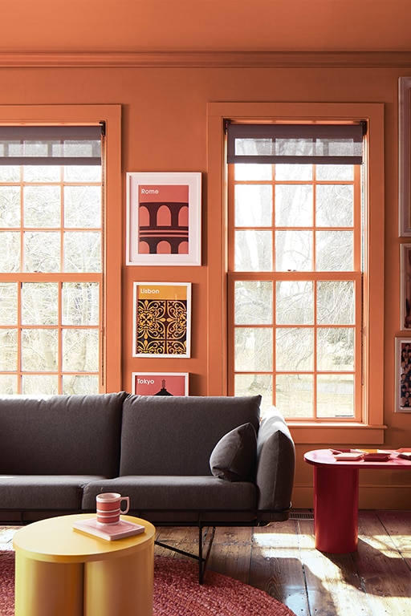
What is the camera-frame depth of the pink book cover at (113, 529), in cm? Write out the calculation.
Opposite edges: (73, 526), (144, 531)
Physical size parallel to the image plane ≈ 30.6 cm
Size in pixels = √((144 − 73)² + (531 − 526)²) = 71 px
Focal length ≈ 650 px
Distance from the camera = focal length × physical size / size in pixels = 650 × 30.6 / 71 = 280.1 cm
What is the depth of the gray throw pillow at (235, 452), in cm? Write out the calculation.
Opposite edges: (242, 424), (242, 481)
Physical size parallel to the image plane ≈ 32.0 cm
Size in pixels = 481 − 424 = 57 px
Distance from the camera = focal length × physical size / size in pixels = 650 × 32.0 / 57 = 364.9 cm
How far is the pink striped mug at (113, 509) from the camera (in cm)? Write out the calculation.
Opposite edges: (96, 508), (129, 508)
Physical size parallel to the image plane ≈ 14.5 cm
Size in pixels = 129 − 96 = 33 px
Distance from the camera = focal length × physical size / size in pixels = 650 × 14.5 / 33 = 285.6 cm
